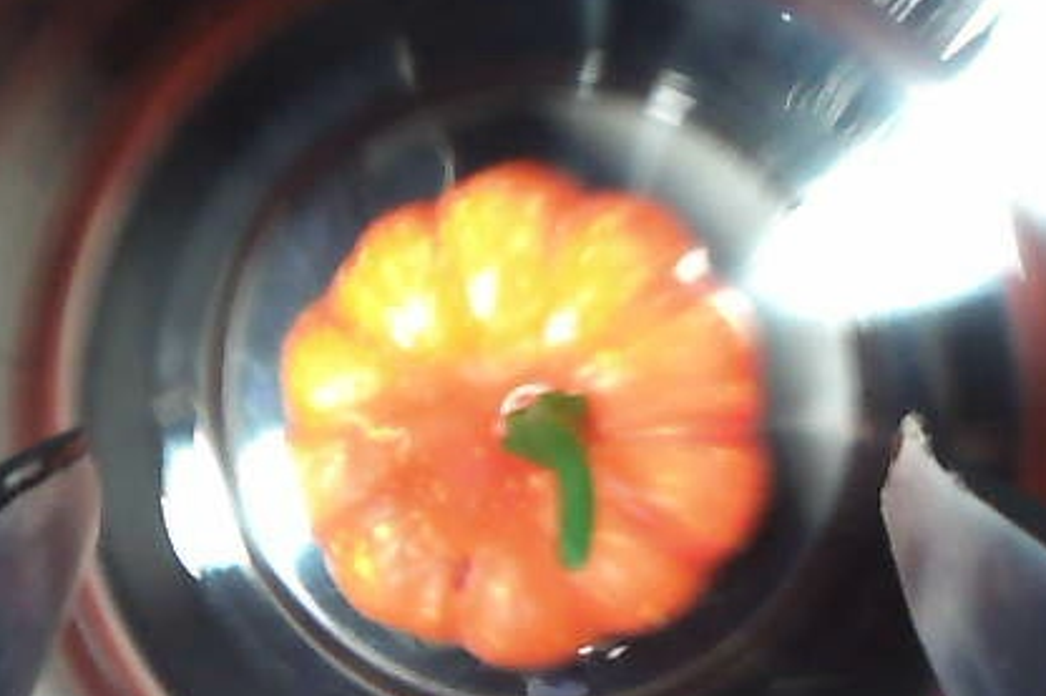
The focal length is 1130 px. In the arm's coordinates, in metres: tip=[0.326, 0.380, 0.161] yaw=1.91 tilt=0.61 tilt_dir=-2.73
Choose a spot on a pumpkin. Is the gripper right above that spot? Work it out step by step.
Pumpkin: at (519, 413)
Where the gripper would land: (503, 471)
Gap right in the image ≈ 0.002 m
Gap up in the image ≈ 0.008 m
Image right, in the arm's axes = (cos(yaw), sin(yaw)) = (cos(1.91), sin(1.91)) = (-0.333, 0.943)
Image up, in the arm's axes = (-sin(yaw), cos(yaw)) = (-0.943, -0.333)
Move = gap right * image right + gap up * image up = 0.002 * (-0.333, 0.943) + 0.008 * (-0.943, -0.333) = (-0.008, -0.001) m
New position = tip + move = (0.326, 0.380) + (-0.008, -0.001) = (0.318, 0.379) m
Distance to move = sqrt((-0.008)^2 + (-0.001)^2) = 0.008 m
Lined up (within 0.02 m)? 0.008 < 0.02, so yes
